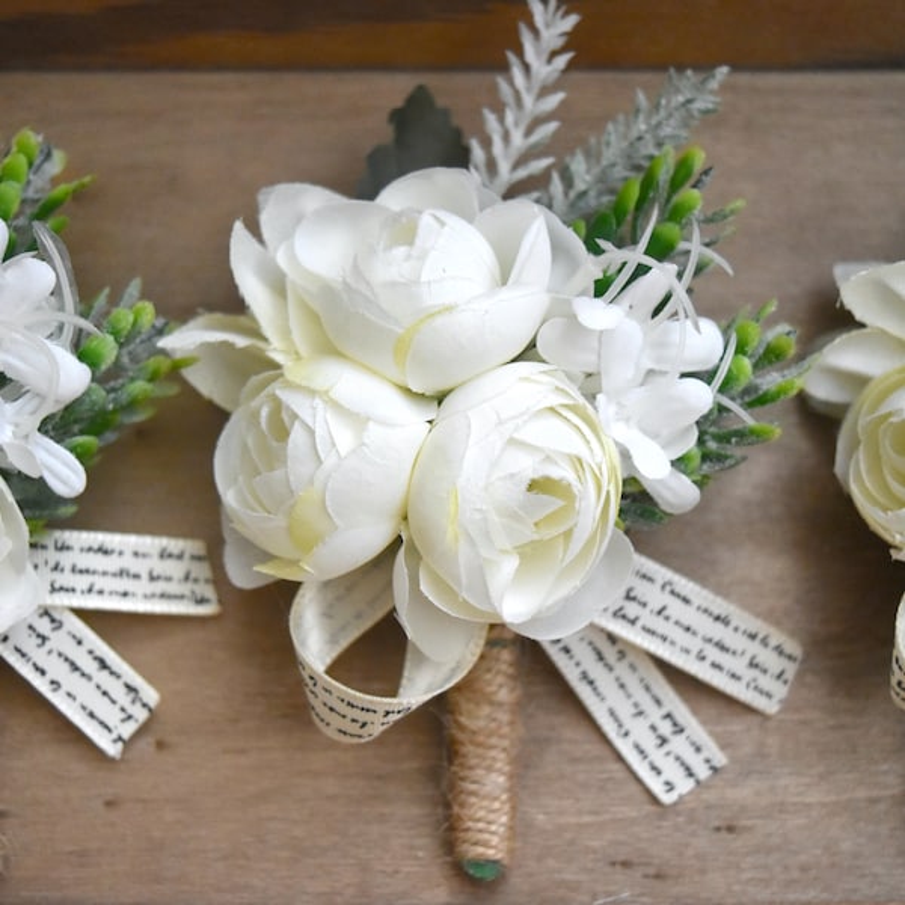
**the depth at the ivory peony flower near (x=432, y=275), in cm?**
23.1 cm, roughly.

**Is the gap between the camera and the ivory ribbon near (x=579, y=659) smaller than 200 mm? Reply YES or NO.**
NO.

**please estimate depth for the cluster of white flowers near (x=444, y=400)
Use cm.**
I'd say 23.8 cm.

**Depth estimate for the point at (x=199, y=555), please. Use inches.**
The point at (x=199, y=555) sits about 10.4 in away.

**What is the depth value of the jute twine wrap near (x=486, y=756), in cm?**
Roughly 25.5 cm from the viewpoint.

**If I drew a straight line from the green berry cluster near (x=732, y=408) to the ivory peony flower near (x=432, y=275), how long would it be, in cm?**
Somewhere around 4.3 cm.

